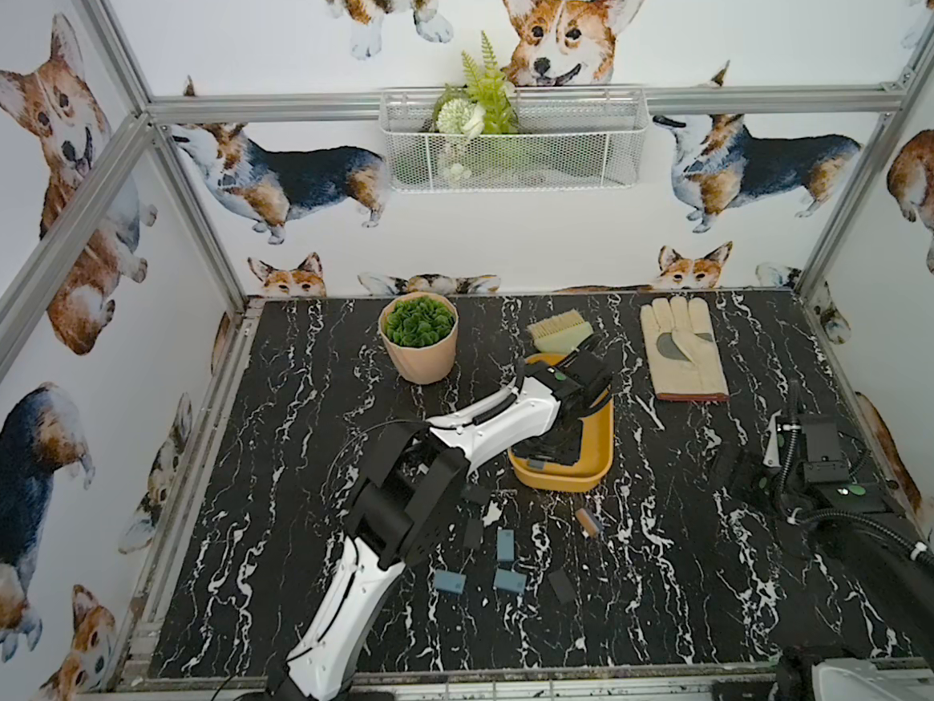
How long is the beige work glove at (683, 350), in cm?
24.1
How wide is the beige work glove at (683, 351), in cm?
12.9
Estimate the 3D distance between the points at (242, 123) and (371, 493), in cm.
70.2
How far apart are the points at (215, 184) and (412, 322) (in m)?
0.434
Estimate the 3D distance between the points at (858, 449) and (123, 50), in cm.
130.1
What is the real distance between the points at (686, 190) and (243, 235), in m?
0.840
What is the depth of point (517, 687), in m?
0.789
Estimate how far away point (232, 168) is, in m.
1.038
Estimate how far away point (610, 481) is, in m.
0.970
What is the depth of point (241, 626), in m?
0.833
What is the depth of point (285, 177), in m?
1.051
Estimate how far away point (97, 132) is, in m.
0.846
